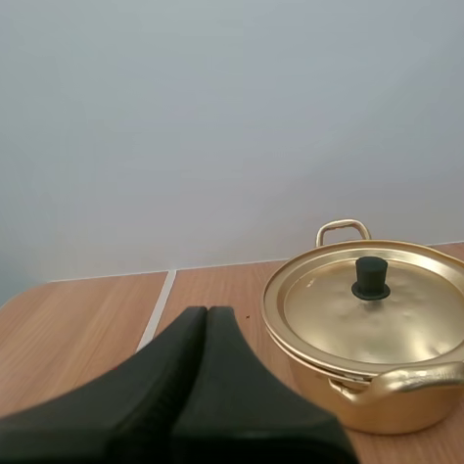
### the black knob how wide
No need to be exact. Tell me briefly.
Measured across, the black knob comes to 20mm.

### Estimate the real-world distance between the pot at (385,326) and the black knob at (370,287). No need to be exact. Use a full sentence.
In the real scene, the pot at (385,326) and the black knob at (370,287) are separated by 33mm, point to point.

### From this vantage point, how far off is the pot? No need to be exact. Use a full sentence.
Relative to the camera, the pot sits at a depth of 253mm.

